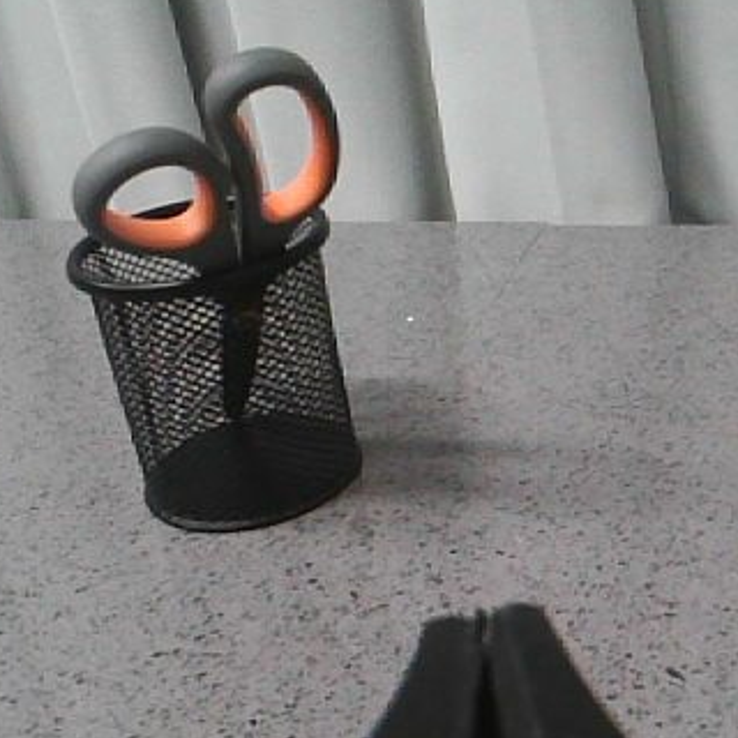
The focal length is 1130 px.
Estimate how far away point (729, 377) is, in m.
0.471
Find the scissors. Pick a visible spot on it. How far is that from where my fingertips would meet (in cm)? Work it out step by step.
Where the fingertips would meet: pixel (497, 695), depth ≈ 11.7 cm
Scissors: pixel (229, 227), depth ≈ 34.4 cm
Forward = object depth - fingertip depth = 34.4 - 11.7 = 22.7 cm
Right of the fingertips ≈ -8.0 cm
Down from the fingertips ≈ -8.1 cm
Straight-line distance = √(forward² + right² + down²) = √(22.7² + (-8.0)² + (-8.1)²) = 25.4 cm
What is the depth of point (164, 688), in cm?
33.2
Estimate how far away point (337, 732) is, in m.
0.309
